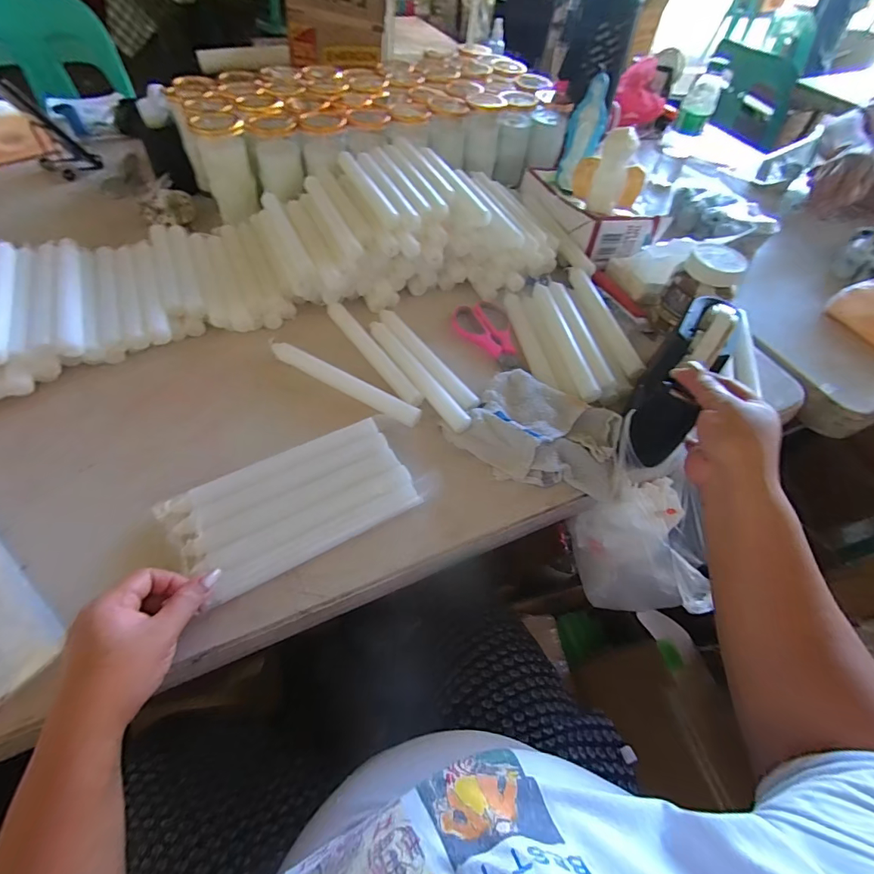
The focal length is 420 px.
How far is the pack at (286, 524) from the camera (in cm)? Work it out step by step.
Opposite edges: (179, 564), (397, 455)
Real size ≈ 22.7 cm
Size in pixels = sqrt((397 - 179)^2 + (564 - 455)^2) = 244 px
Distance from the camera = focal length * real size / size in pixels = 420 * 22.7 / 244 = 39.1 cm
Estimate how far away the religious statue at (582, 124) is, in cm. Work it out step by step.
Opposite edges: (606, 72), (563, 190)
Real size ≈ 19.9 cm
Size in pixels = sqrt((606 - 563)^2 + (190 - 72)^2) = 126 px
Distance from the camera = focal length * real size / size in pixels = 420 * 19.9 / 126 = 66.3 cm
